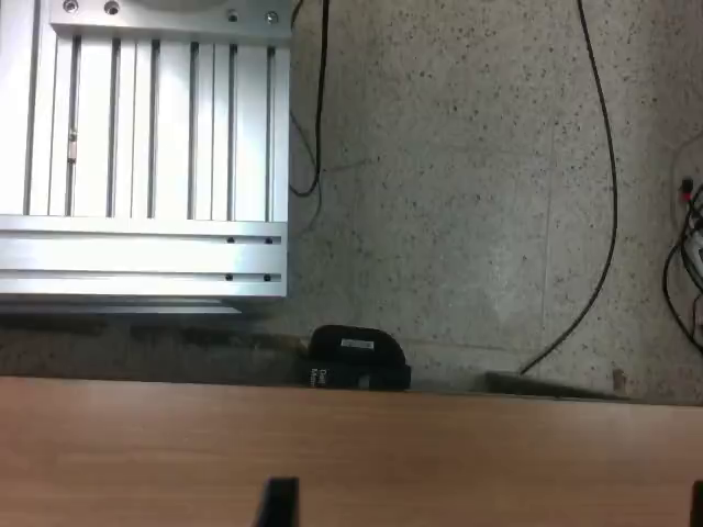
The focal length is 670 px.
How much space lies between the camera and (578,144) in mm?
1378

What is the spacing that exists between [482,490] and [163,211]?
14.20 inches

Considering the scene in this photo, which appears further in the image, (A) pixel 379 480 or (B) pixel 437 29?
(B) pixel 437 29

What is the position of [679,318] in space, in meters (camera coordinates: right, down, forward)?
(0.666, 0.108, 1.373)

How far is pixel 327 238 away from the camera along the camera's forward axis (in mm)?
1296

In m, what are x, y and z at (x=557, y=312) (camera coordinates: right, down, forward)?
(0.411, 0.093, 1.338)

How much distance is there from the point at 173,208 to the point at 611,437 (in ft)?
1.417

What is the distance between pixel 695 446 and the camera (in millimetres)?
621

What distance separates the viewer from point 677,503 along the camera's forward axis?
0.614 metres

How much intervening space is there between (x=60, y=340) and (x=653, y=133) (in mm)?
1232

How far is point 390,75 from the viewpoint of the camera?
1337 millimetres

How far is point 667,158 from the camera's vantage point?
1402 mm

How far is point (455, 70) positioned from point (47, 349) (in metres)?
0.940

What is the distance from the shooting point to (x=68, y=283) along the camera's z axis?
511 millimetres

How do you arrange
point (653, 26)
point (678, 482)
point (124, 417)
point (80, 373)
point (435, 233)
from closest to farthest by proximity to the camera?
1. point (124, 417)
2. point (678, 482)
3. point (80, 373)
4. point (435, 233)
5. point (653, 26)

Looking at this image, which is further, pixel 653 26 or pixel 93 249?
pixel 653 26

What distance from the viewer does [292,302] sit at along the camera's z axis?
1.279 metres

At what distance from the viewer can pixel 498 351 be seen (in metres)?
1.317

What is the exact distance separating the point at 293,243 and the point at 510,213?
0.436 m

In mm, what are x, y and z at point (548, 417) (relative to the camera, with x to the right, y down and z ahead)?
(178, 136, 605)

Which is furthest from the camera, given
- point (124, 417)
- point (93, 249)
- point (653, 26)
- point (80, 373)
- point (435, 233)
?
point (653, 26)

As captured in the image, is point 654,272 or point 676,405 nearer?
point 676,405

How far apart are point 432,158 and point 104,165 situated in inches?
35.43
